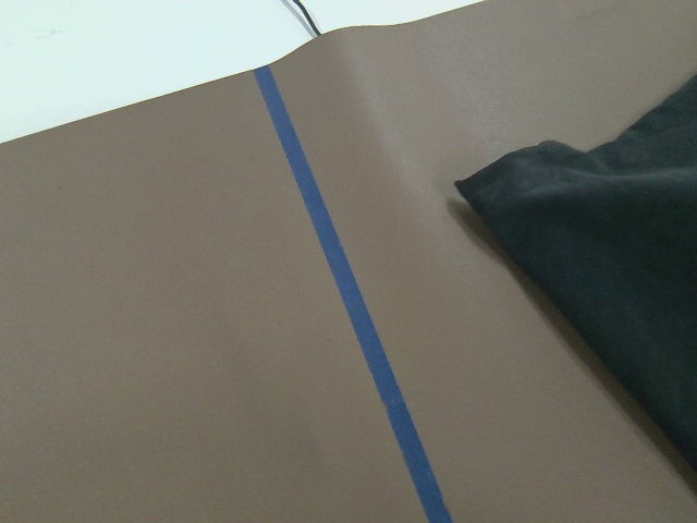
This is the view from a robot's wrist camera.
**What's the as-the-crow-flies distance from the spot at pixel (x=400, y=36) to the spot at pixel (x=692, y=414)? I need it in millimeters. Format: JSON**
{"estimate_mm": 265}

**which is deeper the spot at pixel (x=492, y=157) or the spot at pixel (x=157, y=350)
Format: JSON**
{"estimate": "spot at pixel (x=492, y=157)"}

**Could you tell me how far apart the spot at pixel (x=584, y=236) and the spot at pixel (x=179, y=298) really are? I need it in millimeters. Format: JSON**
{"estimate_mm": 213}

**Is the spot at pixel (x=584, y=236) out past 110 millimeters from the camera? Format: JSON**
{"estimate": true}

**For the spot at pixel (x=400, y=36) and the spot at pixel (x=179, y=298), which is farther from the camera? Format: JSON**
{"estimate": "spot at pixel (x=400, y=36)"}

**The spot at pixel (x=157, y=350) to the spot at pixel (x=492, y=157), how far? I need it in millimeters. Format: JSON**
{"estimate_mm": 211}

